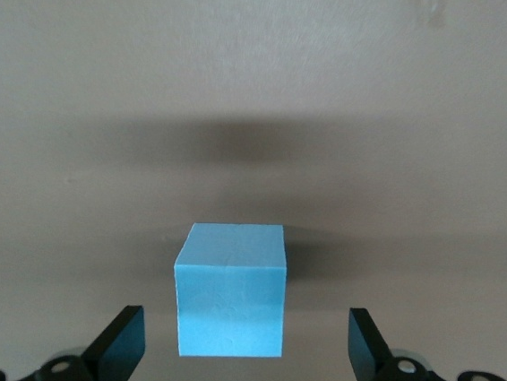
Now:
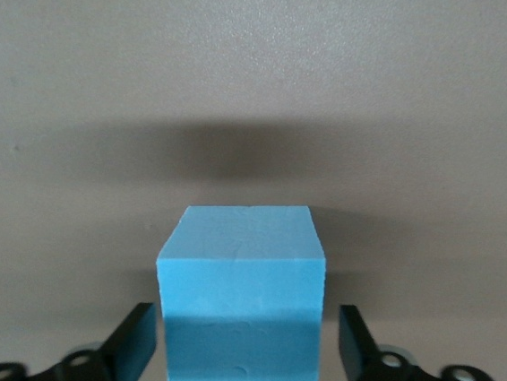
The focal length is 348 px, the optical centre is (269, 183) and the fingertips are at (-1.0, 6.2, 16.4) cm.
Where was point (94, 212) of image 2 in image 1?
[123, 226]
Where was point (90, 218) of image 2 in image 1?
[121, 231]
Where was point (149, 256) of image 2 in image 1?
[164, 260]
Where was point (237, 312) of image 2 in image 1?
[227, 302]
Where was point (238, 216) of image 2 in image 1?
[230, 232]
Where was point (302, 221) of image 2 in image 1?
[276, 238]
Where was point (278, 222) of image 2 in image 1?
[258, 238]
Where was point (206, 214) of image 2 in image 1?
[207, 230]
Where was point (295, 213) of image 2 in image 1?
[272, 231]
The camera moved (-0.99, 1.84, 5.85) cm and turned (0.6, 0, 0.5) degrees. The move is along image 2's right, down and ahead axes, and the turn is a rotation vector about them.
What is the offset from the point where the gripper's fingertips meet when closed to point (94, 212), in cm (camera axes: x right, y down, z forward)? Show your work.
Same point in image 1: (123, 226)
Lens distortion: small
Corrected for the turn = (123, 226) rotated by (-0.6, 0, -0.5) degrees = (123, 231)
Shift in x = 123 - 94 = 29 px
Pixels from centre = 123 - 269 = -146 px
Depth = (focal length · move right - pixels from centre · move ahead) / shift = (348 · (-0.99) - (-146) · 5.85) / 29 = (-344.52 - (-854.1)) / 29 = 509.58 / 29 = 17.6 cm
Right of the camera = (x - centre x) · depth / focal length = (94 - 269) · 17.6 / 348 = -8.9 cm
Down from the camera = (y - centre y) · depth / focal length = (212 - 183) · 17.6 / 348 = 1.5 cm
Offset = (right, down, depth) - fingertips = (-8.9, 1.5, 17.6) - (-1.0, 6.2, 16.4) = (-7.9, -4.7, 1.2) cm
Between the fingers? no
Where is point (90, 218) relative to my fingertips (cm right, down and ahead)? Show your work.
Same point in image 1: (121, 231)
Lens distortion: small
Corrected for the turn = (121, 231) rotated by (-0.6, 0, -0.5) degrees = (121, 236)
Shift in x = 121 - 90 = 31 px
Pixels from centre = 121 - 269 = -148 px
Depth = (focal length · move right - pixels from centre · move ahead) / shift = (348 · (-0.99) - (-148) · 5.85) / 31 = (-344.52 - (-865.8)) / 31 = 521.28 / 31 = 16.8 cm
Right of the camera = (x - centre x) · depth / focal length = (90 - 269) · 16.8 / 348 = -8.6 cm
Down from the camera = (y - centre y) · depth / focal length = (218 - 183) · 16.8 / 348 = 1.7 cm
Offset = (right, down, depth) - fingertips = (-8.6, 1.7, 16.8) - (-1.0, 6.2, 16.4) = (-7.6, -4.5, 0.4) cm
Between the fingers? no
